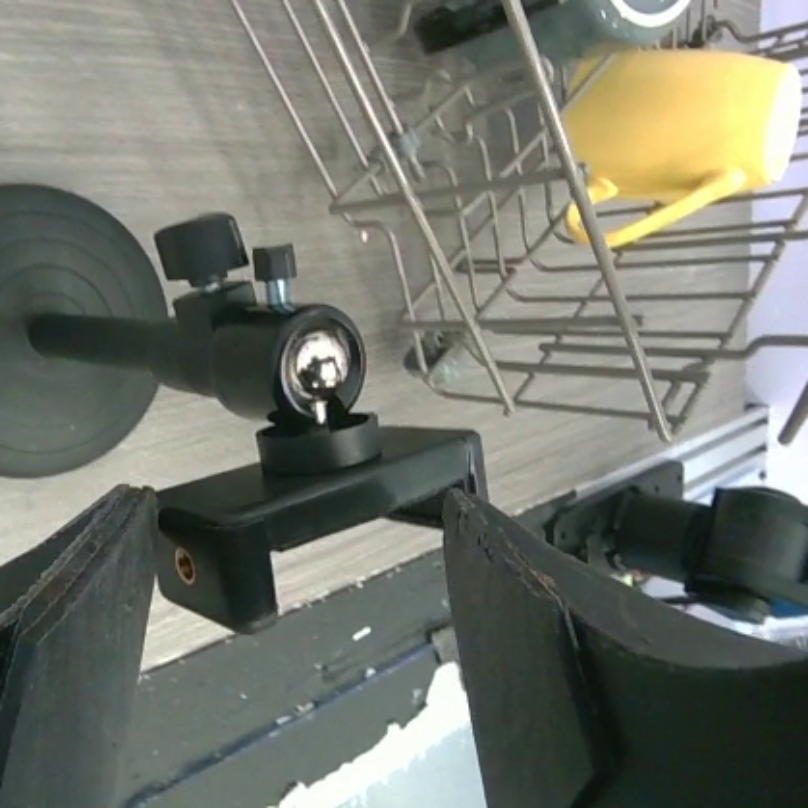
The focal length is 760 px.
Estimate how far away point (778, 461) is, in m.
0.798
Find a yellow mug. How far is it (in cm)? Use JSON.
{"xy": [675, 128], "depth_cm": 38.1}
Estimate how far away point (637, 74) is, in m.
0.394
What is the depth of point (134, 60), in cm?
31.2
